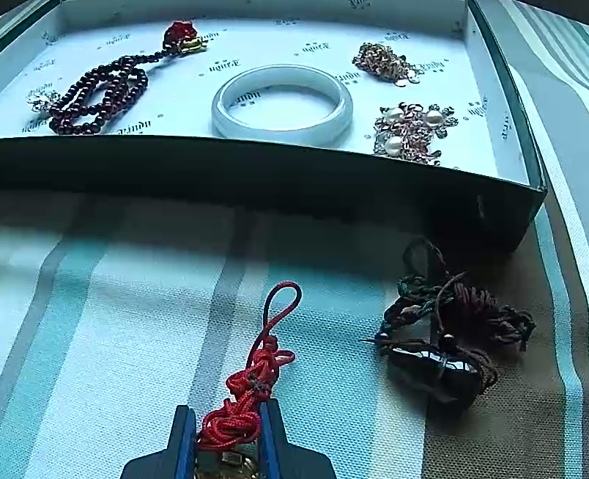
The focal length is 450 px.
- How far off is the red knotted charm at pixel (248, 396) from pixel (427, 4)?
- 0.289 m
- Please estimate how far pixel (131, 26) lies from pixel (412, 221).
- 0.281 m
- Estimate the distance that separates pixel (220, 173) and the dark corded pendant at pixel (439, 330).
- 0.095 m
